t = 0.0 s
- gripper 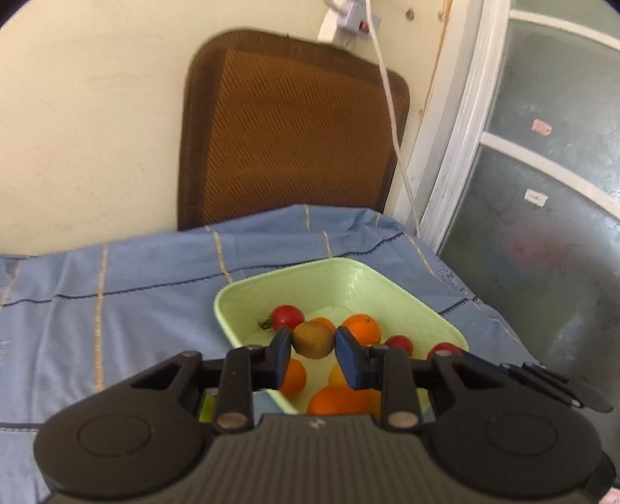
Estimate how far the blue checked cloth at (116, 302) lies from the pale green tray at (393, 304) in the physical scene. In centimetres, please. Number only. 28.8
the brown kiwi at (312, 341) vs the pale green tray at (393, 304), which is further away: pale green tray
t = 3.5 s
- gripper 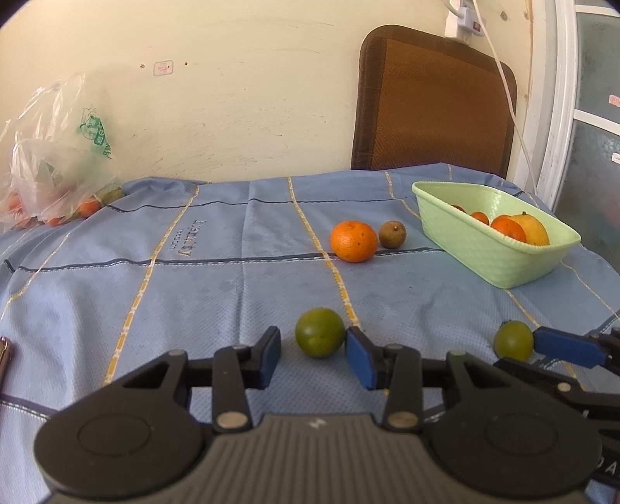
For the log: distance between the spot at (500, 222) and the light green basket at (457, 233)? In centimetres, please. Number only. 4.5
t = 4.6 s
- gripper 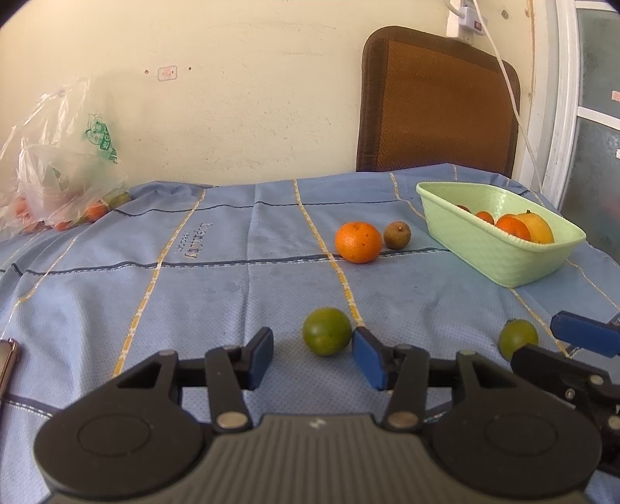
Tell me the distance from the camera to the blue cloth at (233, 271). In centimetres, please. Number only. 23.3
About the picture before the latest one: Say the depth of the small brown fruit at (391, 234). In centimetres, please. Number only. 26.5
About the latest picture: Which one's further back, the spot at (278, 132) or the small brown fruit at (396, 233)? spot at (278, 132)
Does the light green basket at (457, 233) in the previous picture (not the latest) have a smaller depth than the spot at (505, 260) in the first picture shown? yes
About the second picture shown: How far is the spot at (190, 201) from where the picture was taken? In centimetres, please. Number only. 37.8
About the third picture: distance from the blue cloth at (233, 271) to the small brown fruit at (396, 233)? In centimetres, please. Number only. 15.2
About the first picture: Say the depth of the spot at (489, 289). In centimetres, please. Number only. 46.3
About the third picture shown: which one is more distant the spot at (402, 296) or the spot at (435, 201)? spot at (435, 201)
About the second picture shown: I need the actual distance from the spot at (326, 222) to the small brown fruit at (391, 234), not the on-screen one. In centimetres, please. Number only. 8.5
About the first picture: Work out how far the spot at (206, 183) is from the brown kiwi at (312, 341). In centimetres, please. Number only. 28.9
